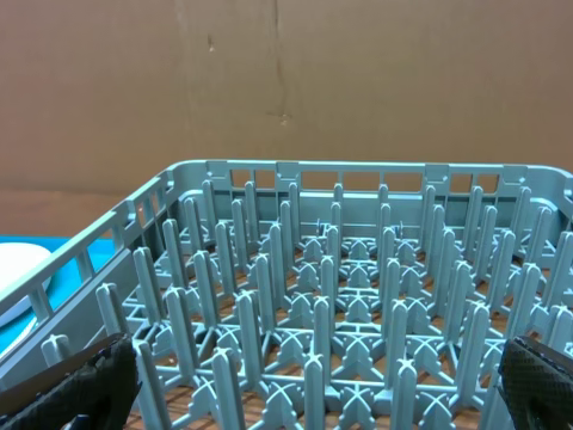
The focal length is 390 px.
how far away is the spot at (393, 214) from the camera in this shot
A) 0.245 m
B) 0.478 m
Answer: B
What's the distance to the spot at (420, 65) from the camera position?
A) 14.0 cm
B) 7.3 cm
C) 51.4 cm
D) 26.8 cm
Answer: C
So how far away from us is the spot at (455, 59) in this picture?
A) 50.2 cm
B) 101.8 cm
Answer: A
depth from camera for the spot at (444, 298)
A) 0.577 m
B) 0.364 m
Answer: B
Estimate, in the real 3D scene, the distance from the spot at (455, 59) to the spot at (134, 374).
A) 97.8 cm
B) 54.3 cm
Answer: B
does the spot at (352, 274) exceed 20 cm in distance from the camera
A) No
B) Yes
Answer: B
